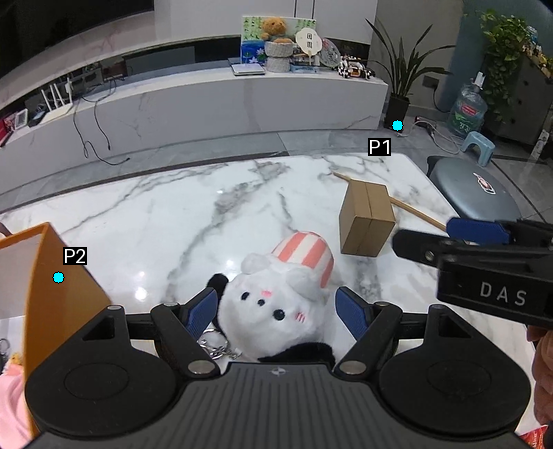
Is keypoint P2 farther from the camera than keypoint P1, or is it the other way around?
keypoint P1

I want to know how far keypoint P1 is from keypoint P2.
67 inches

